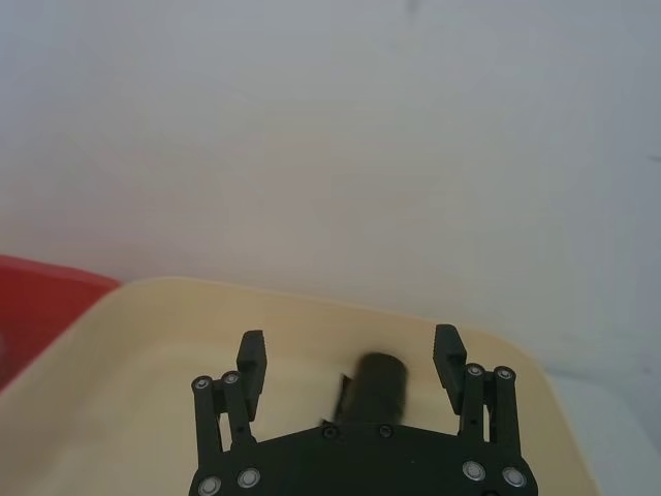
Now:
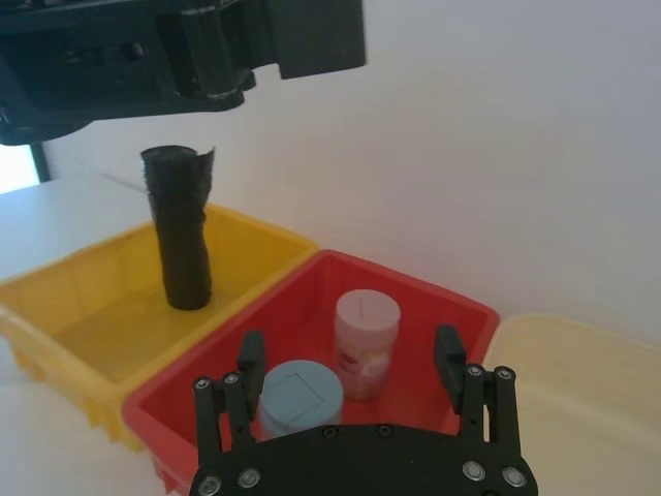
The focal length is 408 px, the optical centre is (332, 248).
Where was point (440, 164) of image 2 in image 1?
[42, 129]
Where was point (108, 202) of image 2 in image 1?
out of view
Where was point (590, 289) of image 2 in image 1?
[220, 234]
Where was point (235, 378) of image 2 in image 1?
on the gripper
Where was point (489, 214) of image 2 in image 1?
[110, 176]
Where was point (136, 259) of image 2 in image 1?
out of view
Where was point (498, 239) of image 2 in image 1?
[129, 200]
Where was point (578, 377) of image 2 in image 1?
[208, 320]
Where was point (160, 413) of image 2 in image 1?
out of view
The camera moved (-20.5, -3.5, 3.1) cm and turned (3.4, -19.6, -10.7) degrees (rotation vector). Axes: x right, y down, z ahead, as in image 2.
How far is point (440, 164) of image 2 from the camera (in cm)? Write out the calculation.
Match in image 1: (42, 129)
Lens distortion: small
Corrected for the turn = (42, 129) rotated by (-3.4, 19.6, 10.7) degrees = (238, 139)
Disparity in x = 238 − 440 = -202 px
Pixels from centre = 238 − 332 = -94 px
Depth = (focal length × move right − pixels from centre × move ahead) / disparity = (408 × (-20.5) − (-94) × 3.1) / (-202) = (-8364 − (-291.4)) / (-202) = -8072.6 / (-202) = 40.0 cm
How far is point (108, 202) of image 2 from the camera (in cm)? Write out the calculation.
Match in image 1: out of view, so can't triangulate
Depth by eye ≈ 61.7 cm
